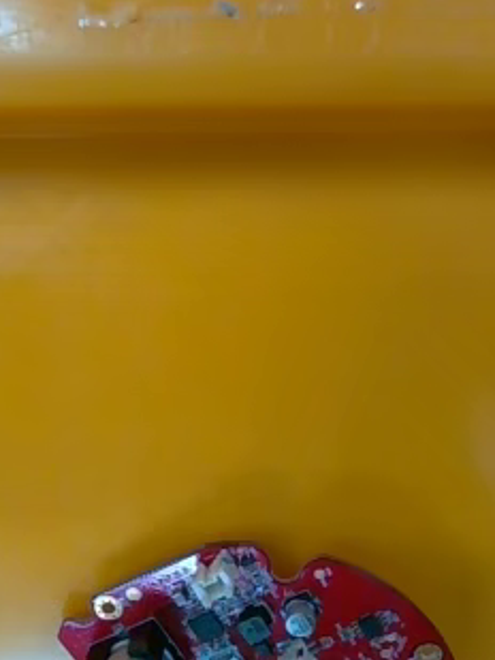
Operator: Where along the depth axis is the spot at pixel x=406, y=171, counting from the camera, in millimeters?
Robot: roughly 163 mm
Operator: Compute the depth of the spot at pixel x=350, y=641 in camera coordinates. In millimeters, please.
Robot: roughly 172 mm
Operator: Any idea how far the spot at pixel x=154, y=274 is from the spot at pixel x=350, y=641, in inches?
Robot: roughly 3.4 in
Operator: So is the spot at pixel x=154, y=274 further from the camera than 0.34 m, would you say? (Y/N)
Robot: N
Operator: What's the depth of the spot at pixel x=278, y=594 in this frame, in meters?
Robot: roughly 0.169 m
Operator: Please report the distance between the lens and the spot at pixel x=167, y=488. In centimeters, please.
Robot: roughly 17.5 cm
